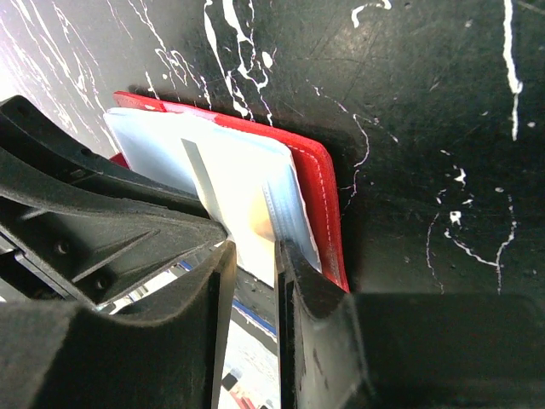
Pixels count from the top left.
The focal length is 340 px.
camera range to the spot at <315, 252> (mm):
136
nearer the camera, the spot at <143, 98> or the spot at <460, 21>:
spot at <460, 21>
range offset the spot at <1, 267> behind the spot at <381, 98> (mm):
66
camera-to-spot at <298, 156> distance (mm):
112
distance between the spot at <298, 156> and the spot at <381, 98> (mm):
34
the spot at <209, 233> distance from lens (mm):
181
